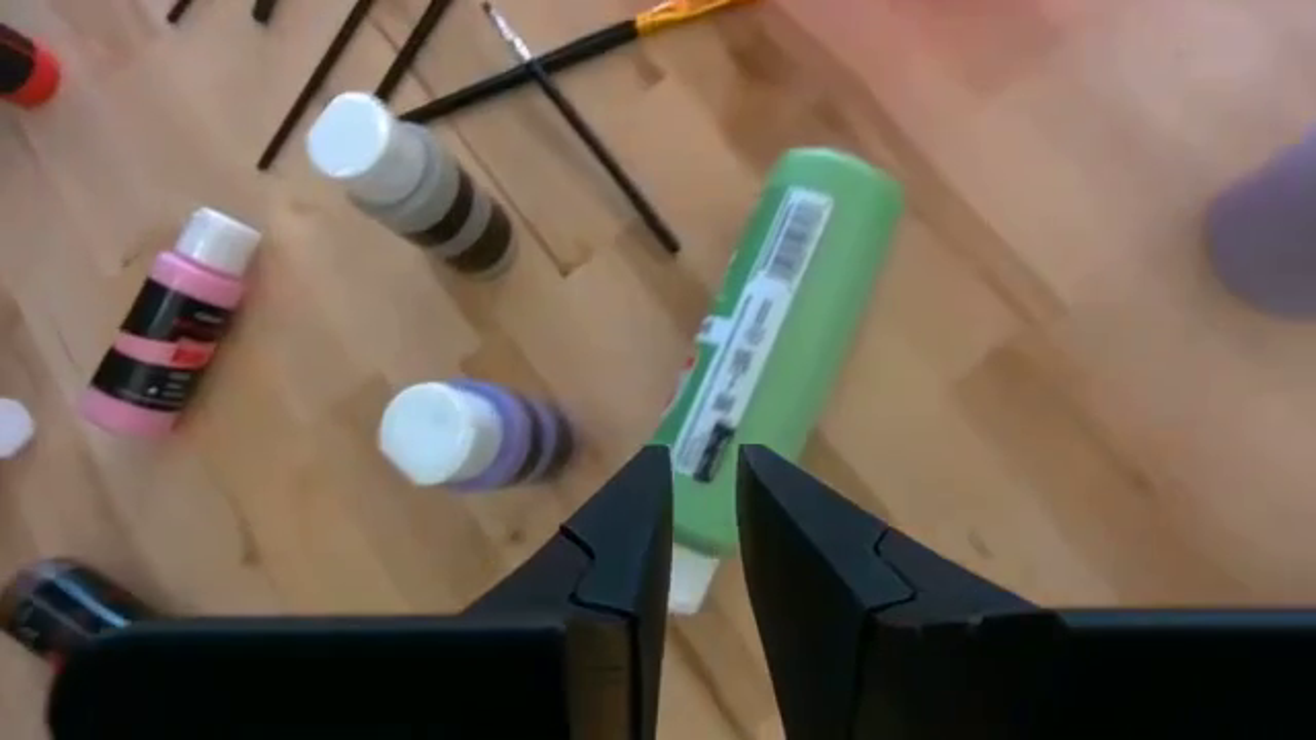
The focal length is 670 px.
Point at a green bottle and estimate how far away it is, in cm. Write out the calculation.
Location: (778, 327)
Opposite edges: (696, 354), (820, 409)
Apparent size = √((820 − 696)² + (409 − 354)²) = 136 px
Actual size ≈ 4.6 cm
Distance from the camera = focal length × actual size ÷ apparent size = 670 × 4.6 ÷ 136 = 22.7 cm
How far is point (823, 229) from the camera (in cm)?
22.0
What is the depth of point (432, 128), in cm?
30.1
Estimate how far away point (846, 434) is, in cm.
25.5
